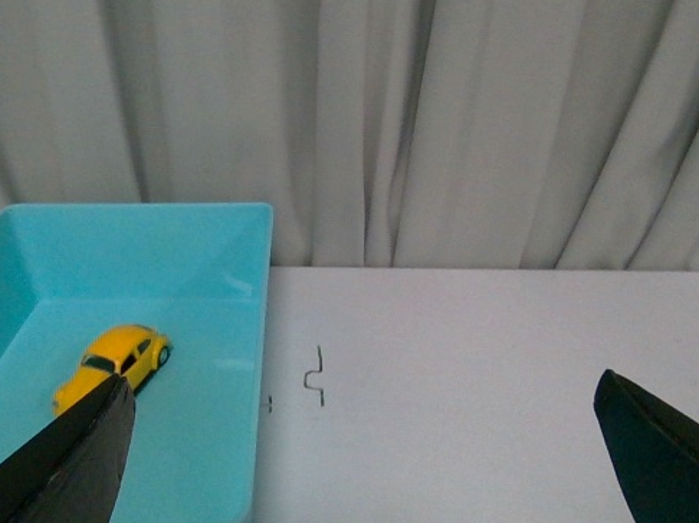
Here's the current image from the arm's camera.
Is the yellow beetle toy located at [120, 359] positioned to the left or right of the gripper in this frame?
The answer is left.
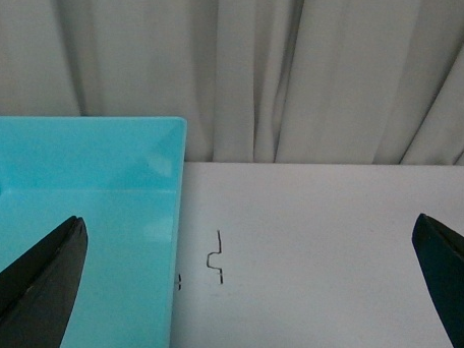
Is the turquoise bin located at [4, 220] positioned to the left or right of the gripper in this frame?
The answer is left.
